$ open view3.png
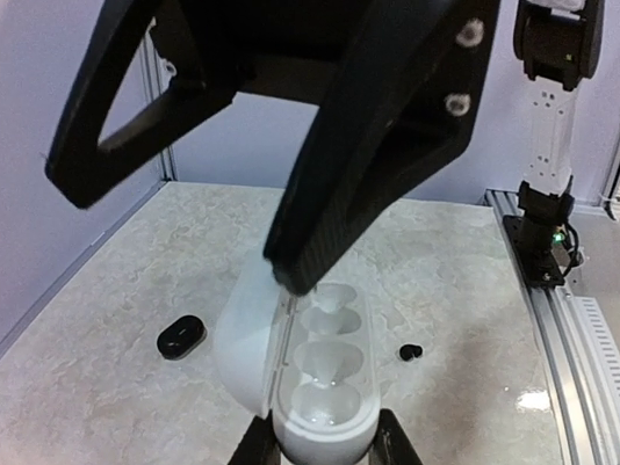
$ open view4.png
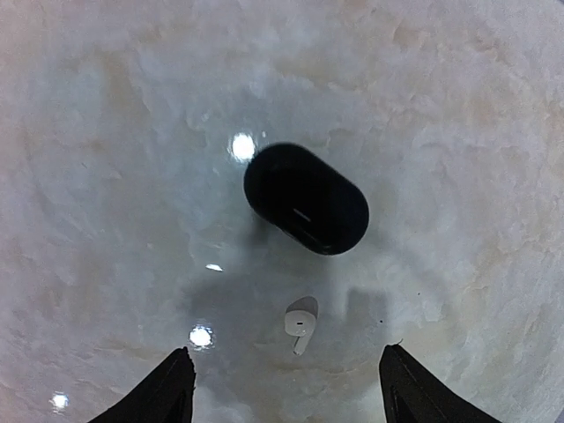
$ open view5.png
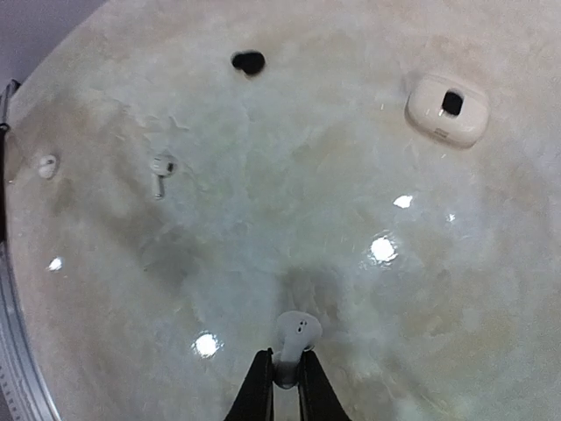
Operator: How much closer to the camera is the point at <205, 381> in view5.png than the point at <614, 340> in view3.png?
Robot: 247mm.
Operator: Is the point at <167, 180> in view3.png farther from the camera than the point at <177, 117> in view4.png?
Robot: Yes.
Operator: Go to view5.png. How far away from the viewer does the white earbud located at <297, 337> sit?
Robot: About 87mm.
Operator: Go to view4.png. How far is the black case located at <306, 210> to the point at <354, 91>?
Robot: About 75mm.
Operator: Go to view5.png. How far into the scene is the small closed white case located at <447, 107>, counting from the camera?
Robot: About 154mm.
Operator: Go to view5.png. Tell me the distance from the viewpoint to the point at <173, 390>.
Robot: About 176mm.
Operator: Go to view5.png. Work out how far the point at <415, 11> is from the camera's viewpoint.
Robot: About 199mm.
